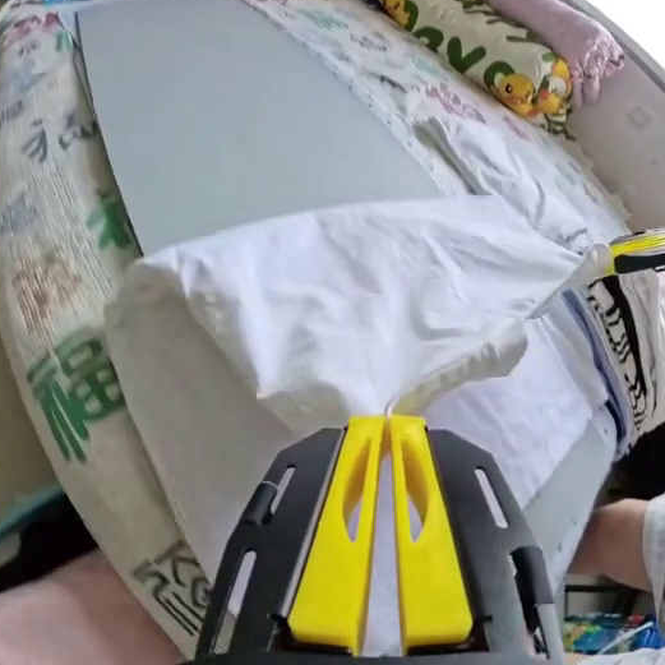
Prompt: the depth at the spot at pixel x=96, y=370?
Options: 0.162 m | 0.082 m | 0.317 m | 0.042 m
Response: 0.317 m

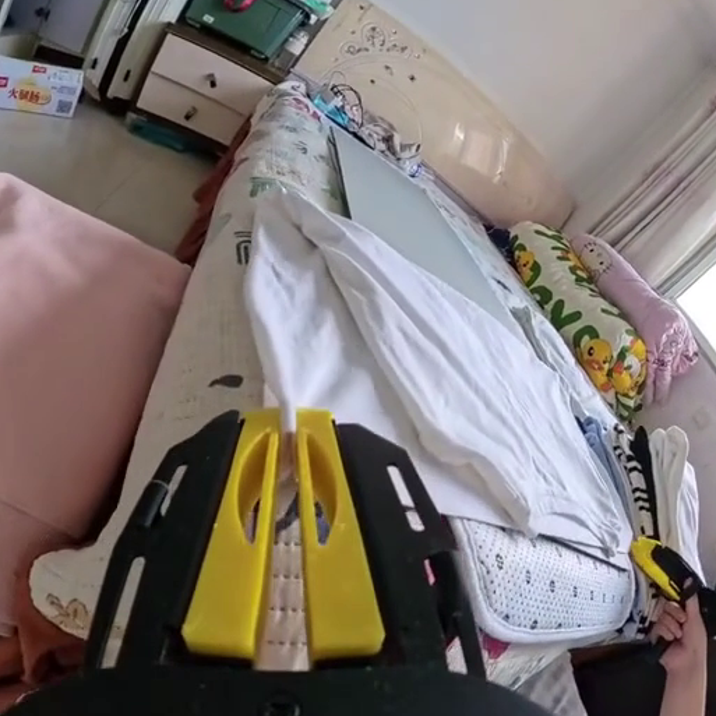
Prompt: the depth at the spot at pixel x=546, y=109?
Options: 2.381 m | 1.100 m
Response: 2.381 m

